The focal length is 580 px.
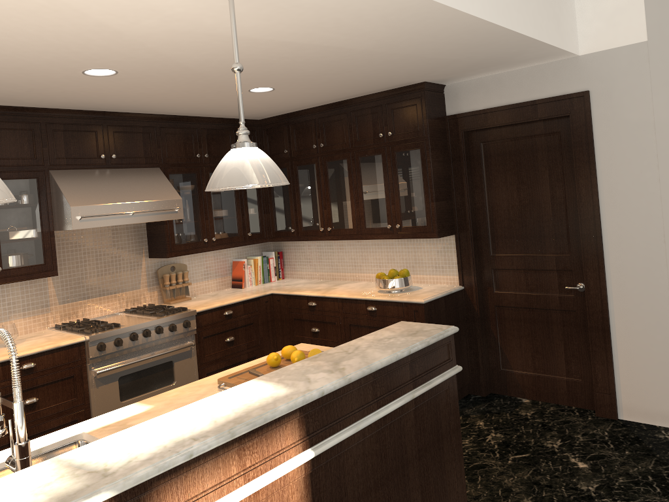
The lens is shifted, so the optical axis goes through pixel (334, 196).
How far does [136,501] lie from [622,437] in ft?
11.2

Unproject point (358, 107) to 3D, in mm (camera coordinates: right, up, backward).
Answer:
(215, 779, -5053)

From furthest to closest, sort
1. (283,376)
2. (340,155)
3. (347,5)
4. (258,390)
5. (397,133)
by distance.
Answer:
1. (340,155)
2. (397,133)
3. (347,5)
4. (283,376)
5. (258,390)

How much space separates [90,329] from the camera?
429cm

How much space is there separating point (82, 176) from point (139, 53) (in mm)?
1750

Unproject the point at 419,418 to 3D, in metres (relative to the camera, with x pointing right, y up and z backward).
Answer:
(0.36, -0.95, -2.46)

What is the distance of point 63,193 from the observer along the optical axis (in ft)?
13.7

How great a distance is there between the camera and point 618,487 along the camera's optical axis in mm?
3194

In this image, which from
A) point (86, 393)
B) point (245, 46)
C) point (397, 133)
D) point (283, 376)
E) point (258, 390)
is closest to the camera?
point (258, 390)

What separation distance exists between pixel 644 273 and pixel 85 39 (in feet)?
12.2

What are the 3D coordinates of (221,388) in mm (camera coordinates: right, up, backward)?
(-512, -872, -2621)

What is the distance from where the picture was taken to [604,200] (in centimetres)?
406

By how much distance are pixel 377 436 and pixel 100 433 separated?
3.53ft

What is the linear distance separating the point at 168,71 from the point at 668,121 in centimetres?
321

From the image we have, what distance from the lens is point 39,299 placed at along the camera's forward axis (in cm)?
447

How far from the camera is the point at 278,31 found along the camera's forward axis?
113 inches

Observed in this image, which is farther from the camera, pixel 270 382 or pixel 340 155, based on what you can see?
pixel 340 155

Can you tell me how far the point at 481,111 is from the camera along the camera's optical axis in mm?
4602

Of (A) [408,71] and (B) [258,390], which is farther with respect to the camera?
(A) [408,71]

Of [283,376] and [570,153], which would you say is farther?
[570,153]

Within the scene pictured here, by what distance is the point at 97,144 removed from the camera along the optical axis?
15.1ft

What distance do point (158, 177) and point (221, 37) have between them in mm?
2277

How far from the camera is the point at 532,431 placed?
3998 millimetres
